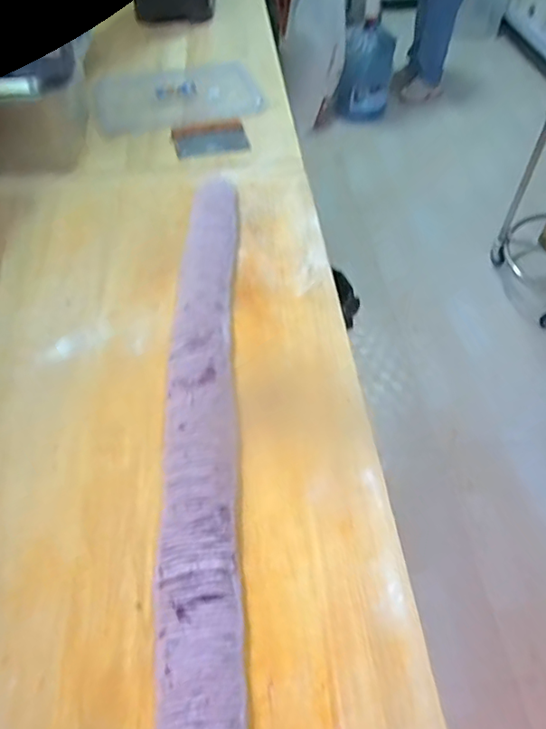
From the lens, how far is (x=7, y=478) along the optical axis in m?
0.583

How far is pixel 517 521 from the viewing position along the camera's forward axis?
1402 millimetres

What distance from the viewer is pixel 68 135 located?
3.266 feet

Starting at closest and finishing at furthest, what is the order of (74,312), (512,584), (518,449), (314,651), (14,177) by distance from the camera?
(314,651), (74,312), (14,177), (512,584), (518,449)

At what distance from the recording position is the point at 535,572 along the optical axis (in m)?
1.304

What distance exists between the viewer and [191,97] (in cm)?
121.8

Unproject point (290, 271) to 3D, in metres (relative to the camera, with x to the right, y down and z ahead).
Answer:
(0.027, -0.142, 0.833)

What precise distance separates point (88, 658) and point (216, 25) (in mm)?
1621

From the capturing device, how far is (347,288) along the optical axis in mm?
1591

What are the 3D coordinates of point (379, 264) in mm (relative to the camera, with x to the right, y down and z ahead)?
(382, -359, 1954)

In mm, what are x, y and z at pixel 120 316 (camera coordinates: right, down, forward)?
(-211, -67, 754)

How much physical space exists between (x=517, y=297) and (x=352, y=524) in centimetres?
164.1

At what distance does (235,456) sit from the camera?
1.985 ft

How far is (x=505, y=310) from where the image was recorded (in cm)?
192.1

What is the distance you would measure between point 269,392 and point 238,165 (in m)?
0.559

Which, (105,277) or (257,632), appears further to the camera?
(105,277)

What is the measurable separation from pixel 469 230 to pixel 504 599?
1446mm

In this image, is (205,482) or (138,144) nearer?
(205,482)

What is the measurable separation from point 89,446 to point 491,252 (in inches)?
73.42

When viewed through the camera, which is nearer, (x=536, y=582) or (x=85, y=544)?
(x=85, y=544)

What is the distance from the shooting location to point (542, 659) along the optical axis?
1182mm

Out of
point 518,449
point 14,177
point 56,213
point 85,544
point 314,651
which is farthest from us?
point 518,449

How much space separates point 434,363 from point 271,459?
4.098 feet
